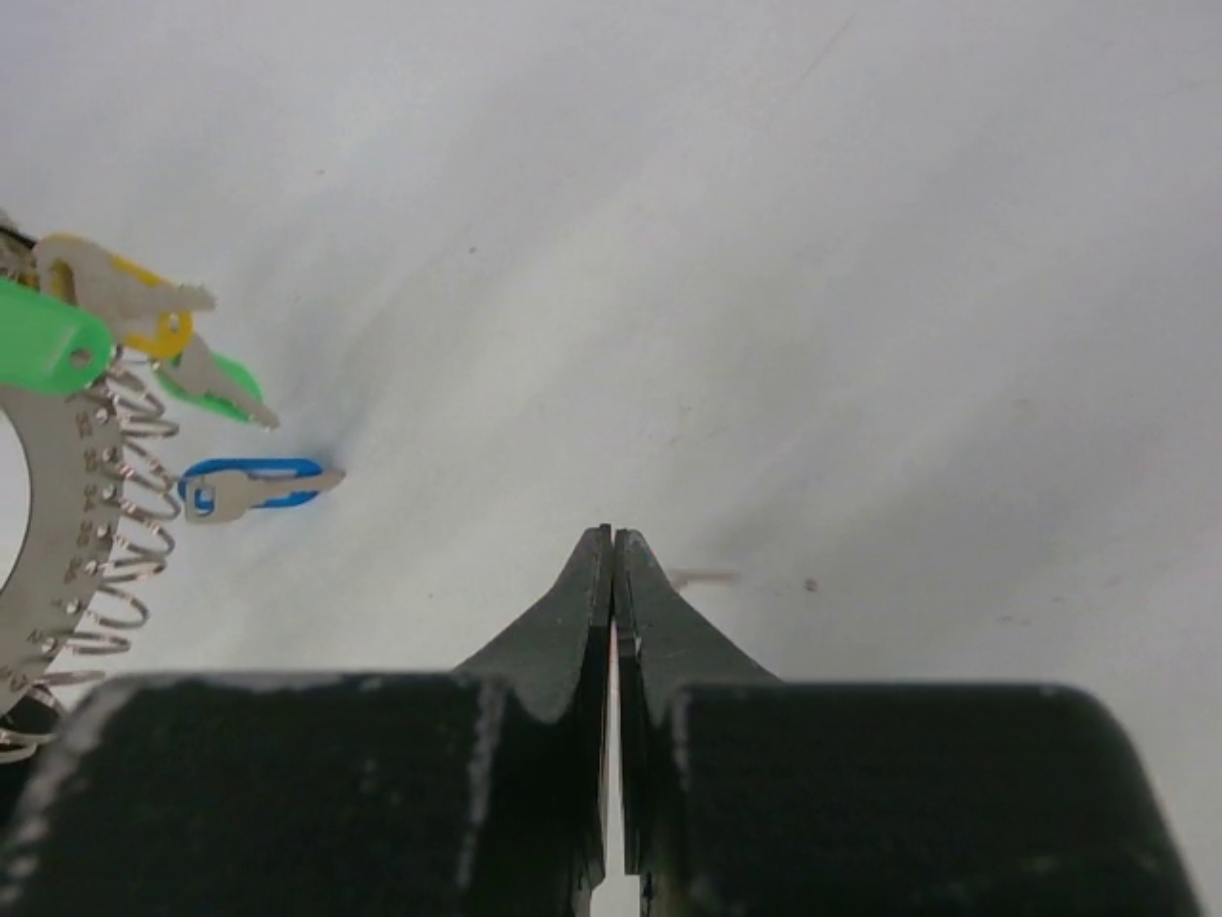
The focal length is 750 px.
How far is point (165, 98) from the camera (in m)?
0.35
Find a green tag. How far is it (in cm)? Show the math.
Pixel: (58, 344)
Edge pixels: (40, 392), (59, 303)
Apparent size = sqrt((59 - 40)^2 + (392 - 303)^2) = 91 px
Actual size ≈ 2.2 cm
Distance from the camera = focal length * actual size / apparent size = 750 * 2.2 / 91 = 18.1 cm
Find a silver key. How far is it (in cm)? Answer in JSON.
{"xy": [252, 491], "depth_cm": 26.4}
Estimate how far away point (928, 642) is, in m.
0.22
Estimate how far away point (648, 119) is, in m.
0.29
